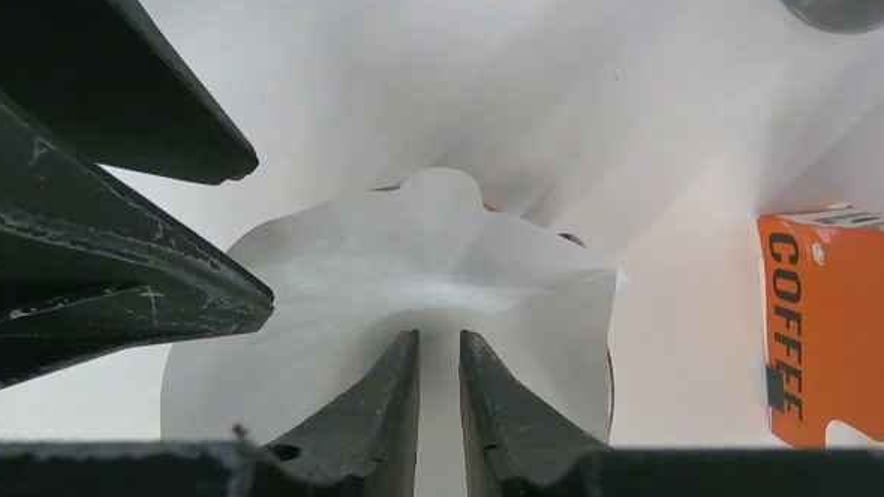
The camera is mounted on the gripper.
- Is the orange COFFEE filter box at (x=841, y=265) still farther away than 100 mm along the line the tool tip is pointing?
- no
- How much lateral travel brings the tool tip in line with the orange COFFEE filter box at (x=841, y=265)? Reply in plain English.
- The lateral move that lines the hand up with the orange COFFEE filter box at (x=841, y=265) is 176 mm right.
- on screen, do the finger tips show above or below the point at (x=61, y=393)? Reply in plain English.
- The finger tips appear above the point at (x=61, y=393) in the shot.
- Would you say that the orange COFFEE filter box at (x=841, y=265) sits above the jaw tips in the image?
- Yes.
